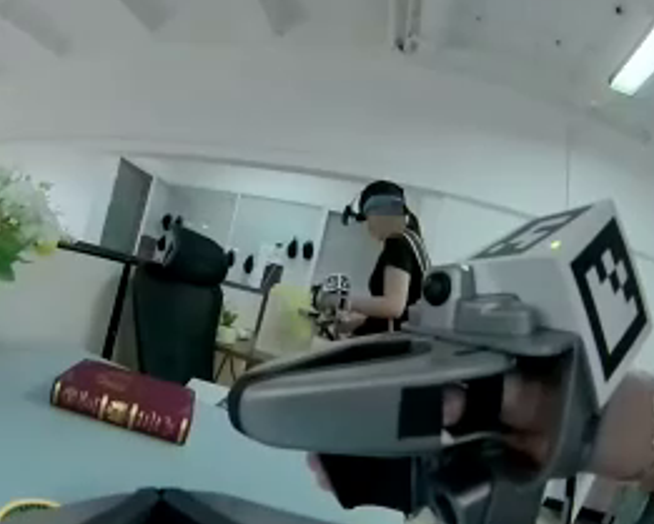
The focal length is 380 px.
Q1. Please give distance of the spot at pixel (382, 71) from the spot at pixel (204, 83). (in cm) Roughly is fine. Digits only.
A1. 173

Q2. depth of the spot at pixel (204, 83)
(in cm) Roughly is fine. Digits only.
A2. 365

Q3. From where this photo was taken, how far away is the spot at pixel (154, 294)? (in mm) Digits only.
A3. 1031

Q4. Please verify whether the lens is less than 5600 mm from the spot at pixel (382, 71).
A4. yes

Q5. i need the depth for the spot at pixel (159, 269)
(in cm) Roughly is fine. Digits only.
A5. 105

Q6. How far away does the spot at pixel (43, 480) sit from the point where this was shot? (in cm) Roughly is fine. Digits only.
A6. 27

